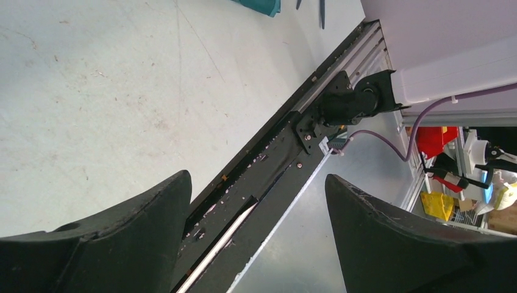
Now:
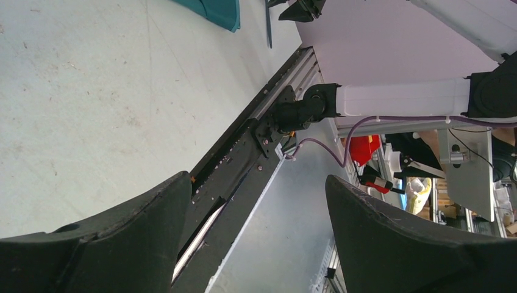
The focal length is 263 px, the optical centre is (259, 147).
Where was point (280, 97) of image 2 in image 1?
[330, 85]
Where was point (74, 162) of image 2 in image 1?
[104, 166]
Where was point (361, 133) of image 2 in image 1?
[432, 124]
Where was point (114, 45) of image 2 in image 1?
[141, 47]
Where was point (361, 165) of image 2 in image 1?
[429, 157]
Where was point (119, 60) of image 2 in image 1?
[146, 62]
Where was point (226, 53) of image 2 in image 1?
[267, 41]
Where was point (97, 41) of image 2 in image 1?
[124, 45]
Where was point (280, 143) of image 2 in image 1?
[326, 137]
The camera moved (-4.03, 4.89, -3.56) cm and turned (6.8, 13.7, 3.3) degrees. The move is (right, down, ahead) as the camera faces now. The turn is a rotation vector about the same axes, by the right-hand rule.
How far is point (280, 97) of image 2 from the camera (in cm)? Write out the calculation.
Same point in image 1: (330, 85)
Lens distortion: small
Corrected for the turn = (330, 85) rotated by (-6.8, -13.7, -3.3) degrees = (262, 117)
Disparity in y = 117 - 97 = 20 px
Pixels from centre = 117 - 147 = -30 px
Depth = (focal length * move down - pixels from centre * move ahead) / disparity = (263 * 4.89 - (-30) * (-3.56)) / 20 = (1286.07 - 106.8) / 20 = 1179.27 / 20 = 59.0 cm
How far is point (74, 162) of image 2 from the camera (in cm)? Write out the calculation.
Same point in image 1: (104, 166)
Lens distortion: small
Corrected for the turn = (104, 166) rotated by (-6.8, -13.7, -3.3) degrees = (1, 218)
Disparity in x = 1 - 74 = -73 px
Pixels from centre = 1 - 259 = -258 px
Depth = (focal length * move right - pixels from centre * move ahead) / disparity = (263 * (-4.03) - (-258) * (-3.56)) / (-73) = (-1059.89 - 918.48) / (-73) = -1978.37 / (-73) = 27.1 cm
